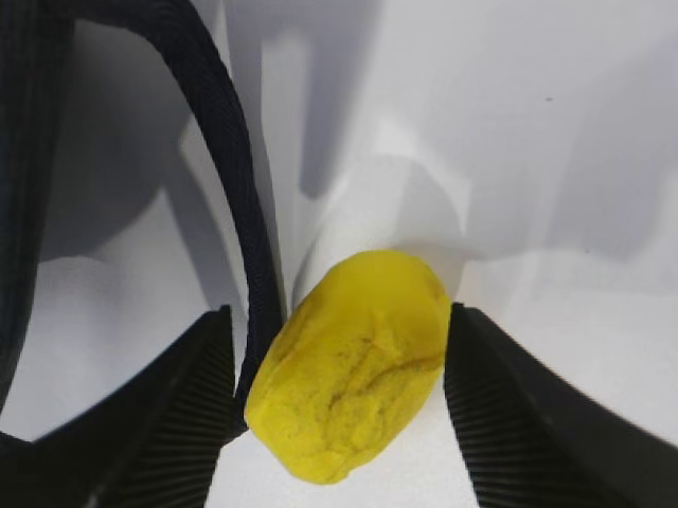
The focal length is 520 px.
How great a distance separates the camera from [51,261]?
217mm

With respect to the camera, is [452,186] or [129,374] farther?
[129,374]

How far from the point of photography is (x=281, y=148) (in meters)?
0.17

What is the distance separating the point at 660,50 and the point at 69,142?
201 mm

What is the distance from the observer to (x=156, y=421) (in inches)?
2.97

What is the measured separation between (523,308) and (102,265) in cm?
15.7

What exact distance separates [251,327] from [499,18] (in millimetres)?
122

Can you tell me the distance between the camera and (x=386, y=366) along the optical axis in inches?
4.81

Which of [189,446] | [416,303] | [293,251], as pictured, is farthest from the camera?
[293,251]

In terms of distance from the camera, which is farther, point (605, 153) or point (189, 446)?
point (605, 153)

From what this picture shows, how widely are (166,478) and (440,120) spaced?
0.12m

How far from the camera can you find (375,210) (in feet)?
0.53

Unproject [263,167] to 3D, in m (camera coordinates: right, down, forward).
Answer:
(-0.026, -0.023, 0.175)

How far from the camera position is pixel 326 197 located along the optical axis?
16.7cm

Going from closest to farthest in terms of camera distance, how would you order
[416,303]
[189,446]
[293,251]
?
[189,446] → [416,303] → [293,251]

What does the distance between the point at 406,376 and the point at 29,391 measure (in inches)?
7.41

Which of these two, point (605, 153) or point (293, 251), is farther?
point (293, 251)

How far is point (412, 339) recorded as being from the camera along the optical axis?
124 millimetres

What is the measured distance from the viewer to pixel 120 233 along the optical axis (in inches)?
7.88

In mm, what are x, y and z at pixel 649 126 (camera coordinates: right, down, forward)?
(77, -27, 130)

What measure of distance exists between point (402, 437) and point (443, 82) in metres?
0.11

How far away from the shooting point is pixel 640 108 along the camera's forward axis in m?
0.13

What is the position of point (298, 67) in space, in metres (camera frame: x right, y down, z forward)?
(-0.014, -0.054, 0.167)
